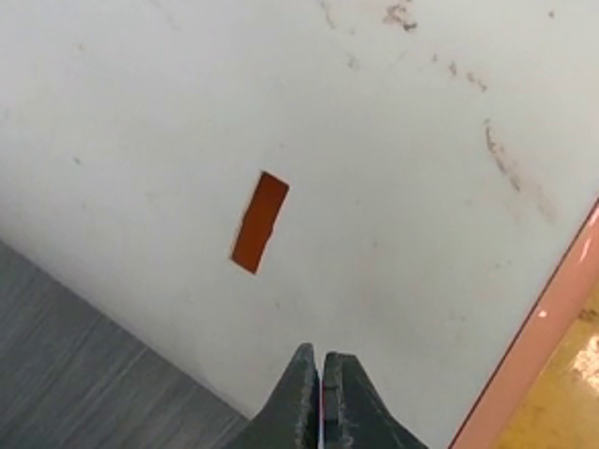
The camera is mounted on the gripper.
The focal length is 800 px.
Of the spot at 94,96 and the spot at 337,109, the more distant from the viewpoint is the spot at 94,96.
Of the spot at 585,160 and the spot at 292,72, the more distant from the viewpoint is the spot at 292,72.
Of the spot at 184,284 and the spot at 432,31, the more distant from the viewpoint is the spot at 184,284.
Measured in 3D, the distance from the spot at 432,31 to the spot at 184,284 is 8 centimeters.
The straight-line distance between the spot at 337,109 and the spot at 498,152 is 3 centimeters.
Measured from the camera, the spot at 498,152 is 14 centimeters away.
